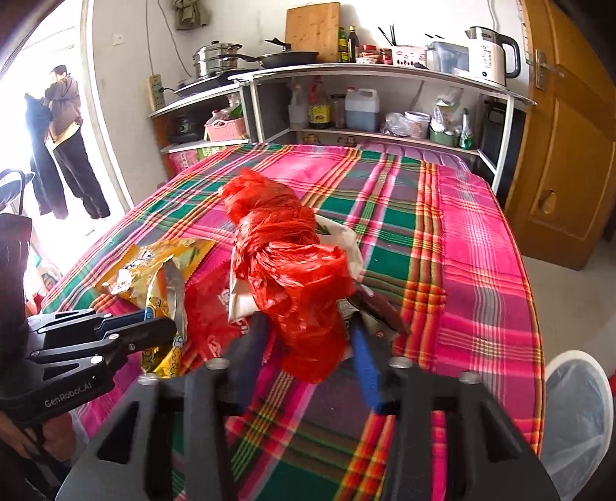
**Question:** Nearer to camera: the spot at (501, 237), or the spot at (431, 169)? Tell me briefly.
**Answer:** That would be the spot at (501, 237).

**Question:** red plastic bag visible? True or false?
**Answer:** True

